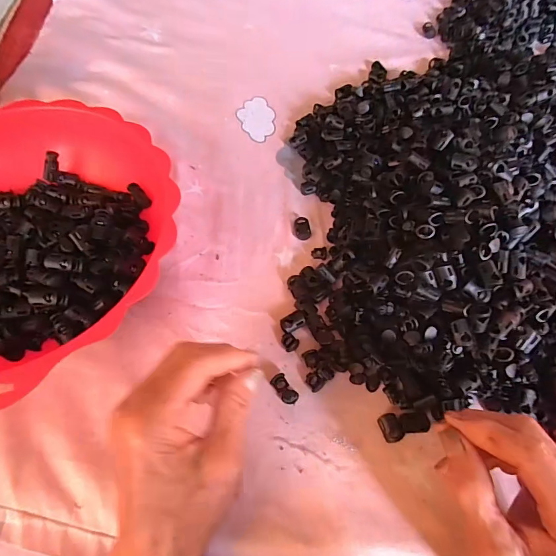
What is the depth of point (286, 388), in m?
0.289
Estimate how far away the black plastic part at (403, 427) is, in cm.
27.7
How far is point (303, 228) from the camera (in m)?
0.352
